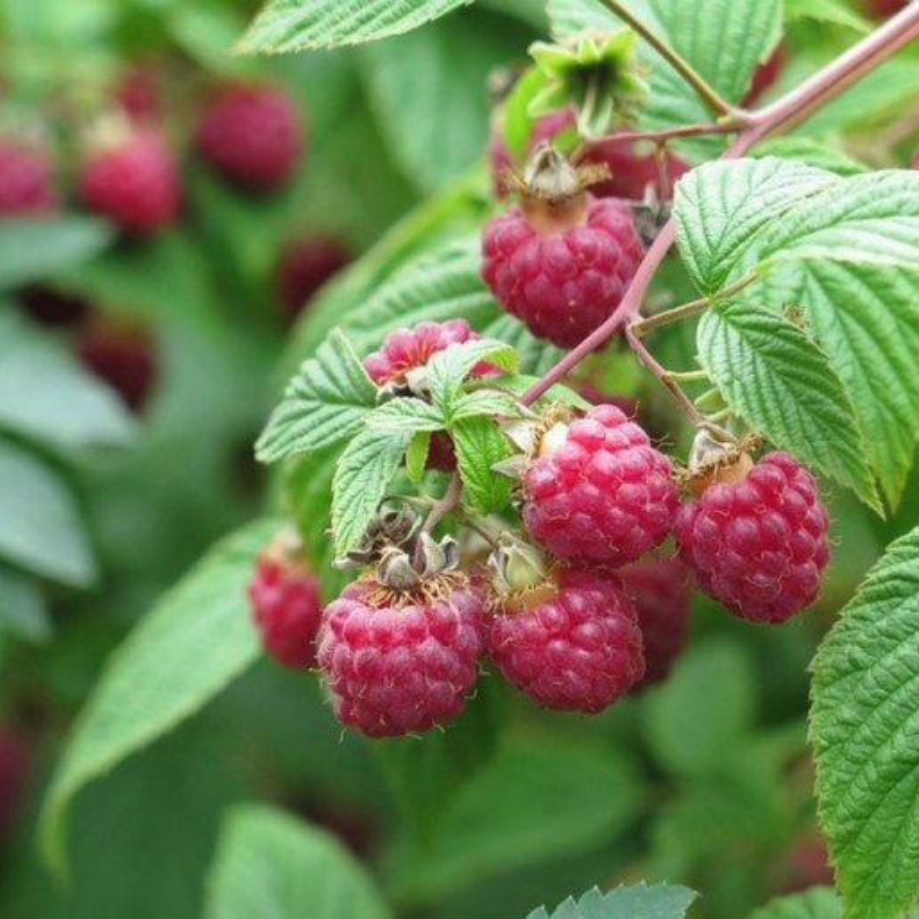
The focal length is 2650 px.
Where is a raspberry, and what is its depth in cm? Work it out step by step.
Pixel: (758, 540)
Edge pixels: (744, 618), (774, 452)
Apparent size = sqrt((774 - 744)**2 + (618 - 452)**2) = 169 px
Actual size ~ 2.0 cm
Depth = focal length * actual size / apparent size = 2650 * 2.0 / 169 = 31.4 cm
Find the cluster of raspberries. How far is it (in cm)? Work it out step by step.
Pixel: (572, 579)
Edge pixels: (271, 649), (819, 504)
Apparent size = sqrt((819 - 271)**2 + (649 - 504)**2) = 567 px
Actual size ~ 6.7 cm
Depth = focal length * actual size / apparent size = 2650 * 6.7 / 567 = 31.3 cm
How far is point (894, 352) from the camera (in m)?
0.334
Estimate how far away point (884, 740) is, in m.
0.317
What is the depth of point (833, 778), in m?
0.316
